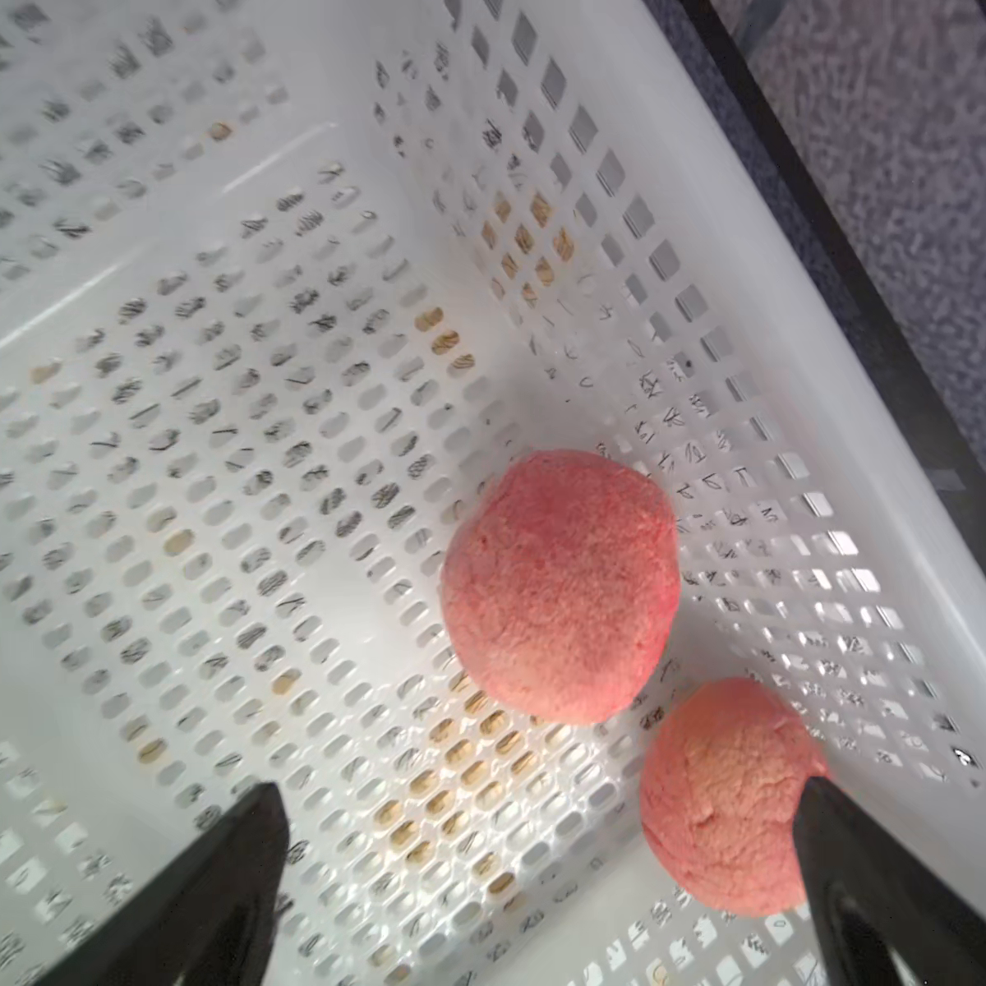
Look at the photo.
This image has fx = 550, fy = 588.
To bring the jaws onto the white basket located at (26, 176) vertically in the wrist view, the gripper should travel 3.7 inches up.
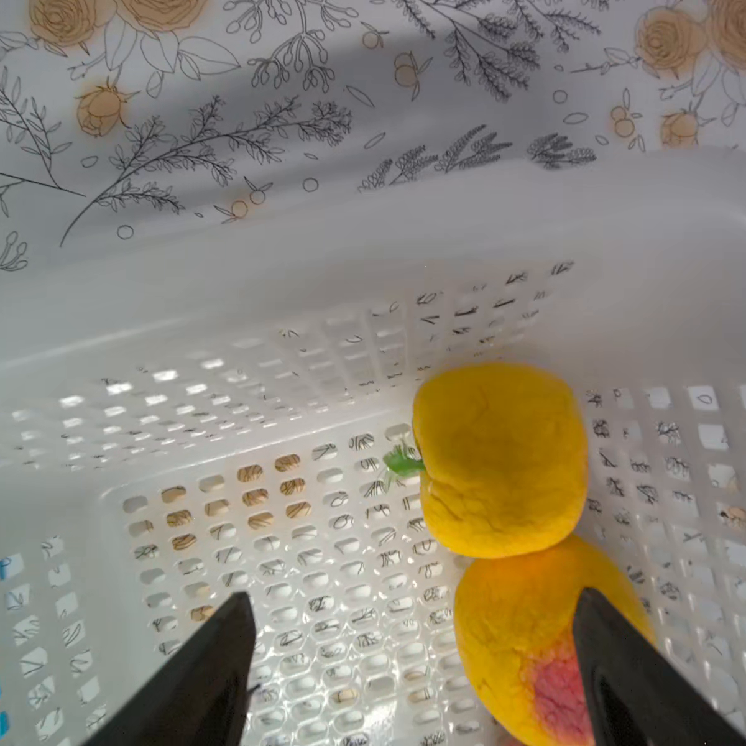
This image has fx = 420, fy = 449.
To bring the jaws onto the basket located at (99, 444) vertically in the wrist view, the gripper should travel 0.3 inches up.
